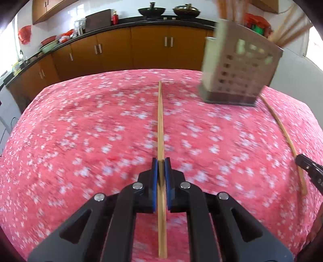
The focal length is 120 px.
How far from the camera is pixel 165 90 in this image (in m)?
0.213

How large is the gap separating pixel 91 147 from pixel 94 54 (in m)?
1.410

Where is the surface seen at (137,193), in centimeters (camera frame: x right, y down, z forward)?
(-1.5, 3.8, 7.0)

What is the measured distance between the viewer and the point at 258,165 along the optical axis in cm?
11.9

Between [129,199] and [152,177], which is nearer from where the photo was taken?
[129,199]

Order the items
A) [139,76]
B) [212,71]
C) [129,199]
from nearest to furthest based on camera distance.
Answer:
[129,199]
[212,71]
[139,76]

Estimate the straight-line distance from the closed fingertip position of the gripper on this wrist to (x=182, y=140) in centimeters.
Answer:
3.9

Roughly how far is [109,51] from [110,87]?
119.6 cm

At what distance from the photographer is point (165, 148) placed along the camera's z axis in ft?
0.455

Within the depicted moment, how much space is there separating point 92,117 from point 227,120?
206 mm

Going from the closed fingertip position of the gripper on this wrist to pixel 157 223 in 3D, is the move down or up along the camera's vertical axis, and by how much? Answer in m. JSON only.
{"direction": "down", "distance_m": 0.048}

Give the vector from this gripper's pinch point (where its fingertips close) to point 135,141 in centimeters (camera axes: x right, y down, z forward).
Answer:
(-2.9, -2.3, 1.4)

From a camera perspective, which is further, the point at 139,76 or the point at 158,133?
the point at 139,76

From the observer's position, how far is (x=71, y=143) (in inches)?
5.45

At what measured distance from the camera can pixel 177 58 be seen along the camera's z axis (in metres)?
1.129

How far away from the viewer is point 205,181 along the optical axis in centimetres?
11.3

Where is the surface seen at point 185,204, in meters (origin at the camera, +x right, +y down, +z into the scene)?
(0.015, 0.044, 0.065)

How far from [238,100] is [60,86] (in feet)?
1.443

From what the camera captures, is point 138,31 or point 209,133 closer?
point 209,133

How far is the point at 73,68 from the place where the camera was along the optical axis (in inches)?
43.99

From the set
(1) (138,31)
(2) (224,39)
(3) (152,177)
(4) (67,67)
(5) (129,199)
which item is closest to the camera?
(5) (129,199)

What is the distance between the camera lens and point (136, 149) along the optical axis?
0.138m

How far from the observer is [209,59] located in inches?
6.11

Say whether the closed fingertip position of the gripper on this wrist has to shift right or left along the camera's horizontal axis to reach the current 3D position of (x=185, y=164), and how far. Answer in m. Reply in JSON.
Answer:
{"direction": "right", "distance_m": 0.027}

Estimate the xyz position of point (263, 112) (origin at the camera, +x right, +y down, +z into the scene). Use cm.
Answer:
(21.4, -4.0, 19.0)

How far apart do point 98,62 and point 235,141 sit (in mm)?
1494
